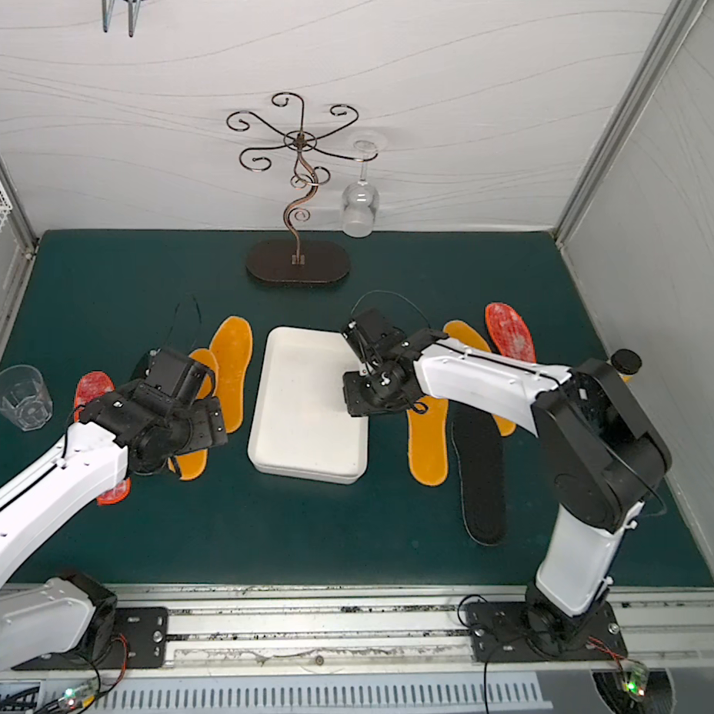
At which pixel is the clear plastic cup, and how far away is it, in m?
(1, 385), 0.945 m
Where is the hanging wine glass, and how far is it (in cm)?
(361, 200), 99.0 cm
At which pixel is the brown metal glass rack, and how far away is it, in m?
(270, 262), 1.183 m
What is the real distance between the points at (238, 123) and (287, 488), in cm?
60.6
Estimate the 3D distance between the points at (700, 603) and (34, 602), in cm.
88.2
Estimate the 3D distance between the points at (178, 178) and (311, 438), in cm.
58.0
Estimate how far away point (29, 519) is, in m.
0.467
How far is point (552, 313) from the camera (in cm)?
110.9
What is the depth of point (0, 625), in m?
0.495
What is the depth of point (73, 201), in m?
1.195
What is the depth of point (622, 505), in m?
0.492
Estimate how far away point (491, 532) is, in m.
0.833
